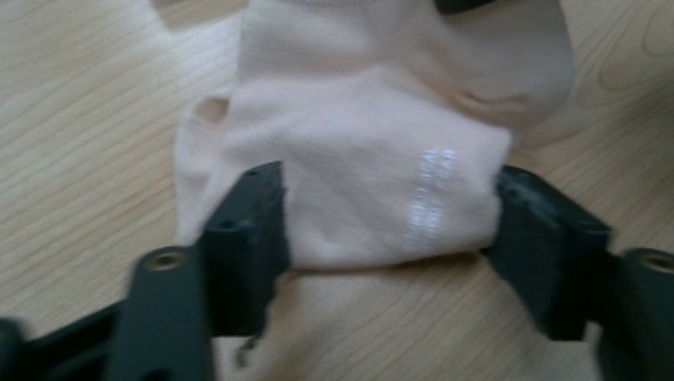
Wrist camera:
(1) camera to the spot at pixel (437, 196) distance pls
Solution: Along the camera's viewing axis, the spot at pixel (437, 196) is 8.5 cm out.
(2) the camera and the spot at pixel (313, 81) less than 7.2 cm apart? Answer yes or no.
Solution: no
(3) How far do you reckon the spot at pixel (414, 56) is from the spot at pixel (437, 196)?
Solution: In the real scene, the spot at pixel (414, 56) and the spot at pixel (437, 196) are separated by 4.4 cm, point to point.
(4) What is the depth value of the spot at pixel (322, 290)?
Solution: Along the camera's viewing axis, the spot at pixel (322, 290) is 10.7 cm out.
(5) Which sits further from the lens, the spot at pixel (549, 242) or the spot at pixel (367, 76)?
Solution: Between the spot at pixel (549, 242) and the spot at pixel (367, 76), the one that lies farther from the camera is the spot at pixel (367, 76).
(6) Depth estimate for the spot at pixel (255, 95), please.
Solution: The distance between the lens and the spot at pixel (255, 95) is 9.8 cm.
